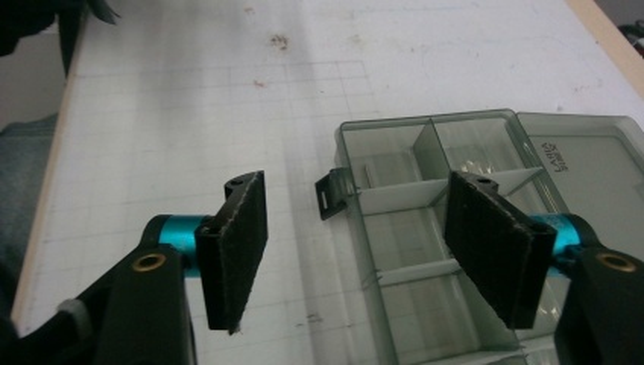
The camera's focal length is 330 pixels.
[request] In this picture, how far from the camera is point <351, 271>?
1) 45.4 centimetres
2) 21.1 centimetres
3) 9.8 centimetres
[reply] 2) 21.1 centimetres
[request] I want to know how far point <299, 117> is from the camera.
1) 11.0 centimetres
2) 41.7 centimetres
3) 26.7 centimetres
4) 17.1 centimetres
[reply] 3) 26.7 centimetres
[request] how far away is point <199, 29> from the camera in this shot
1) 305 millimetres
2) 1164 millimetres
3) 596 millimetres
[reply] 1) 305 millimetres
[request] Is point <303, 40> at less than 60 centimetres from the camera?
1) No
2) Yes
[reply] 2) Yes
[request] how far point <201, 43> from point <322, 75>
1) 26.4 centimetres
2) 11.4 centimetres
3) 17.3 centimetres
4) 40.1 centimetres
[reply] 2) 11.4 centimetres
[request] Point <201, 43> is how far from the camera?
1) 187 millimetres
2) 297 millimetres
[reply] 2) 297 millimetres
